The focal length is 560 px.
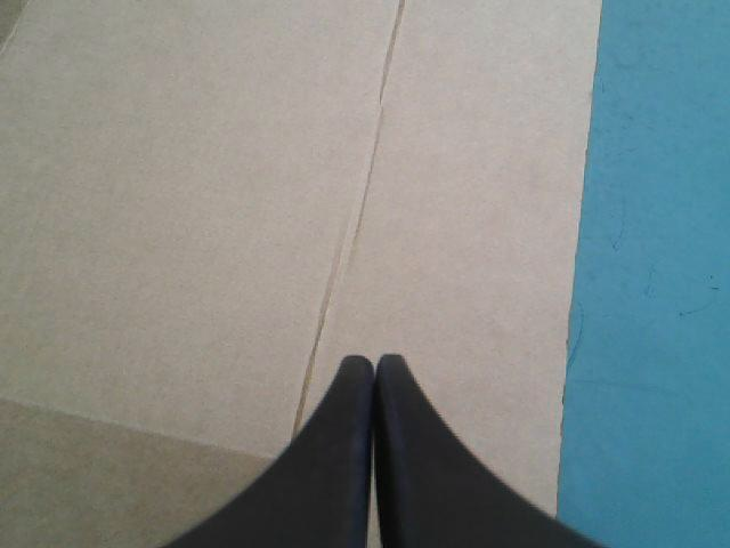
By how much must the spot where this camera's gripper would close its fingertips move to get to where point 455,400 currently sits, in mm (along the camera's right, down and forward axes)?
(36, 29, 105)

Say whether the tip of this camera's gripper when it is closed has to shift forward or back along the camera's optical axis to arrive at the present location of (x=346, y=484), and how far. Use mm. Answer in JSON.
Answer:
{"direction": "back", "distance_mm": 50}

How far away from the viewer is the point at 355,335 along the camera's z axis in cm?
23.8

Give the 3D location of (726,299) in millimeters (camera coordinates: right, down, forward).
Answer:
(153, 22, 240)

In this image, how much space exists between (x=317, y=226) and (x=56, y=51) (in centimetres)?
16.5

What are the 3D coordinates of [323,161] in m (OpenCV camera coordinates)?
(-0.019, -0.041, 0.266)

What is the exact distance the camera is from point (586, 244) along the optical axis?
250 mm

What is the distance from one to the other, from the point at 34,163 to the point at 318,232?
0.138m

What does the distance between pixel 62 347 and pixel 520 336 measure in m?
0.191

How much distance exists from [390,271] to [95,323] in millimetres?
128

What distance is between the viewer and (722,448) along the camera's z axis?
0.220m

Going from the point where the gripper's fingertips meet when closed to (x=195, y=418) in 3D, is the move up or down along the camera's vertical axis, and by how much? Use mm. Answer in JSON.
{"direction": "down", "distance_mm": 36}

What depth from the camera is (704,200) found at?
10.06 inches

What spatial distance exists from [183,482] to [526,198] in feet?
0.613

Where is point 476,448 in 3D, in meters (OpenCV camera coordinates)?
(0.044, 0.078, 0.221)

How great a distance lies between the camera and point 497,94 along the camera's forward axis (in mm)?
277

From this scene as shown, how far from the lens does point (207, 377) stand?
23.3 cm

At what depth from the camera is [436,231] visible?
0.830 ft

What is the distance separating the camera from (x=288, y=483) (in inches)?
2.87

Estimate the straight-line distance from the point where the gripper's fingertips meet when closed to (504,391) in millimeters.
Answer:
123

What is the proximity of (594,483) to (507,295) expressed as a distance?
7.9cm

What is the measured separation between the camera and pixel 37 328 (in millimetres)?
240
